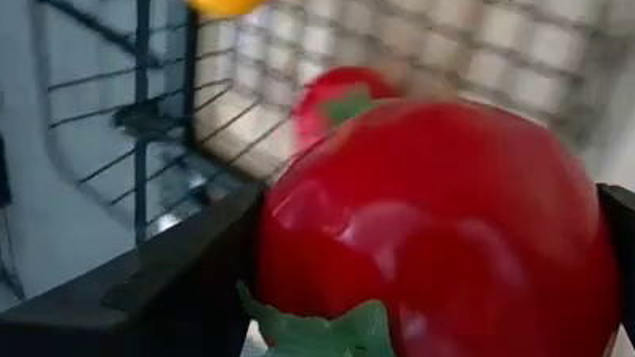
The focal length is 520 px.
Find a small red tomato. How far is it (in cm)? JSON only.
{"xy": [346, 87], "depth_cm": 27.9}
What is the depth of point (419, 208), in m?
0.074
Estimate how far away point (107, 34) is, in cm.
186.8
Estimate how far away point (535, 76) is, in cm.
27.6
